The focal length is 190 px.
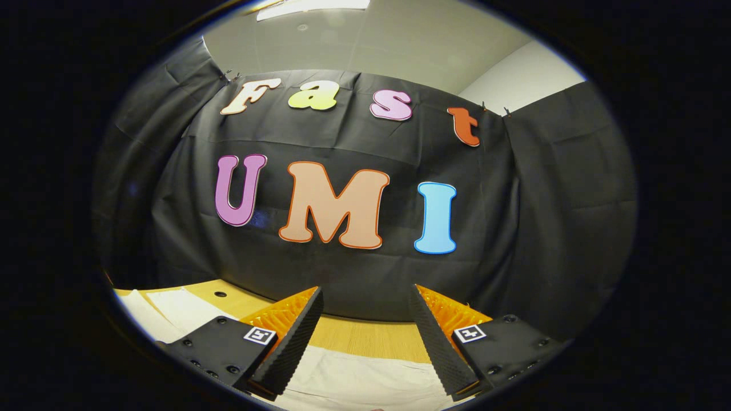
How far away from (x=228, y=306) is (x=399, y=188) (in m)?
0.767

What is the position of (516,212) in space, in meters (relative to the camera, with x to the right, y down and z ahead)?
(0.744, 0.012, 0.678)

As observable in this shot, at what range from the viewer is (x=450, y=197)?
0.634 m

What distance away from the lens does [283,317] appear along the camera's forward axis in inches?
3.57

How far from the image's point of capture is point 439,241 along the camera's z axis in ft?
1.986

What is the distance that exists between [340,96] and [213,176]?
63.9 centimetres

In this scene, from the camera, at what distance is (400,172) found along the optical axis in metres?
0.612

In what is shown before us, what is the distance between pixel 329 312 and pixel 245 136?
0.835 m

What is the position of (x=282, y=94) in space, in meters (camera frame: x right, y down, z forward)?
(-0.359, -0.565, 0.576)

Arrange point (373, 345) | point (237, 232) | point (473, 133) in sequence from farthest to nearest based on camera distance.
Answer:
point (473, 133)
point (237, 232)
point (373, 345)

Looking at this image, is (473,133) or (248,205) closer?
(248,205)

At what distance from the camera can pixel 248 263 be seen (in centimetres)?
54.0

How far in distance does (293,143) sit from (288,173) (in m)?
0.128

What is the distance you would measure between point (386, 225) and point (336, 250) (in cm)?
18.6

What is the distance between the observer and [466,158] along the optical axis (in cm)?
68.2

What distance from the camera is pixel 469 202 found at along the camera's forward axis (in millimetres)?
650

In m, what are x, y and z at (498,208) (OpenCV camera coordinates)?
(0.596, -0.007, 0.665)

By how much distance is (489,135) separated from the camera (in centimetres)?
74.5

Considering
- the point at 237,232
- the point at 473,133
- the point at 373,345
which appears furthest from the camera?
the point at 473,133

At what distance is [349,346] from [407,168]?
2.251 ft

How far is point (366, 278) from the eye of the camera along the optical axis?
0.566 meters

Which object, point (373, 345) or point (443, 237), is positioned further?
point (443, 237)

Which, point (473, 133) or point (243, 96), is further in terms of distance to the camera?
point (473, 133)
